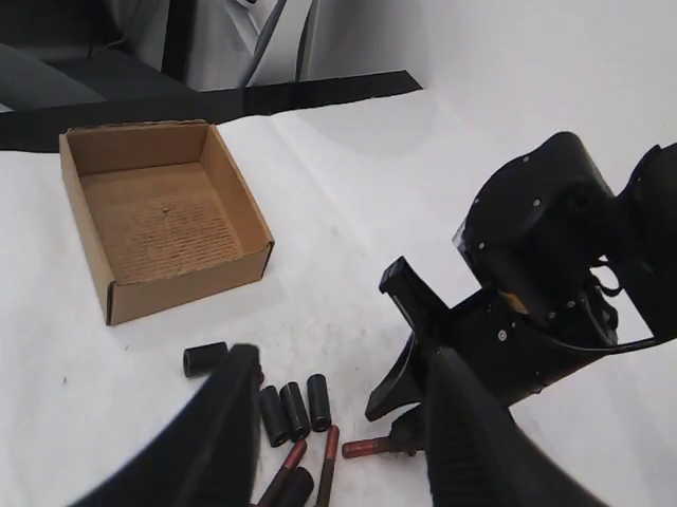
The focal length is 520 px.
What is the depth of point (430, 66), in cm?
70.2
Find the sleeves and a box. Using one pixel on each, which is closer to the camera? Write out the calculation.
Sleeves: at (291, 413), depth: about 34.4 cm
Box: at (159, 217), depth: about 42.6 cm
Depths: 34.4 < 42.6
Closer to the camera: sleeves
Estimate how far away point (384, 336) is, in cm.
43.0
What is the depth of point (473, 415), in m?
0.100
